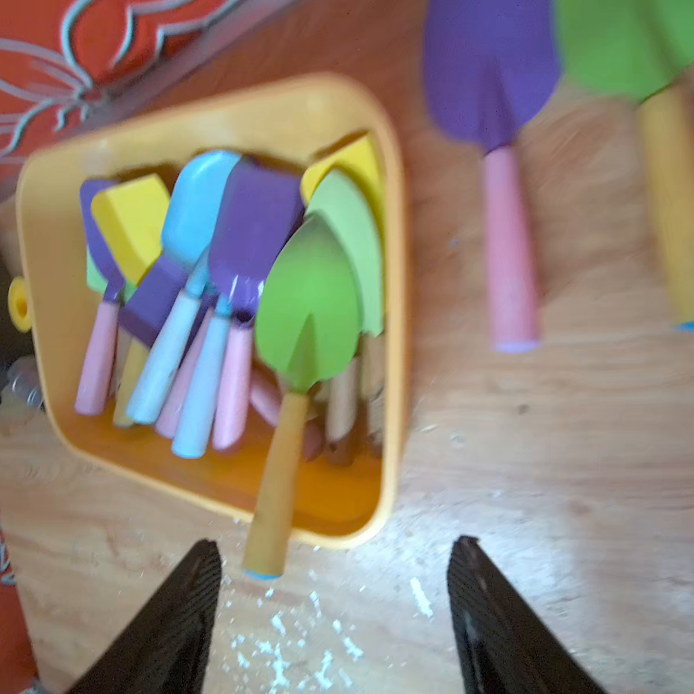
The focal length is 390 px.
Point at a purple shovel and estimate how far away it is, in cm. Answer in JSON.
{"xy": [492, 63], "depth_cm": 21.4}
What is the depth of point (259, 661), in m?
0.393
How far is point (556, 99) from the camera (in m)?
0.207
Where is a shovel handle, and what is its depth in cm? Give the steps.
Pixel: (511, 268)
Edge pixels: (500, 147), (517, 352)
Size in pixels = sqrt((517 - 500)^2 + (352 - 147)^2) = 206 px
Real size ≈ 10.3 cm
Depth = focal length * real size / size in pixels = 390 * 10.3 / 206 = 19.5 cm
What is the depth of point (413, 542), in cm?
28.9
